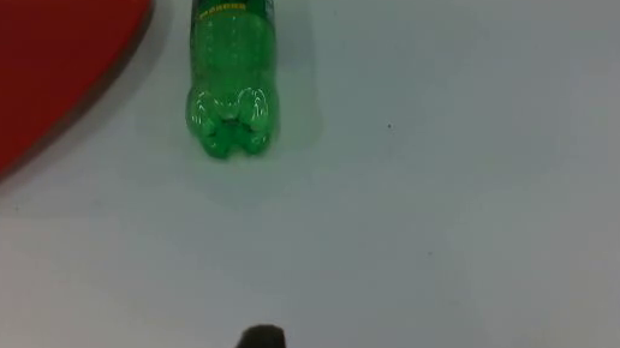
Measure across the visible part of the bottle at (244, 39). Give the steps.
True size ≈ 6.0 cm
Endpoints: (190, 39), (274, 39)
Apparent size = 274 - 190 = 84 px
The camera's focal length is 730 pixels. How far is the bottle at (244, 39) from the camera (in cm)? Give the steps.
Depth = focal length × true size / apparent size = 730 × 6.0 / 84 = 52.1 cm
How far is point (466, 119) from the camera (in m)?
0.54
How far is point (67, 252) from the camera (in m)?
0.46
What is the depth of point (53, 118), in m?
0.52
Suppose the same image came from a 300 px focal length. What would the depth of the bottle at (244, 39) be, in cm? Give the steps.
Depth = focal length × true size / apparent size = 300 × 6.0 / 84 = 21.4 cm
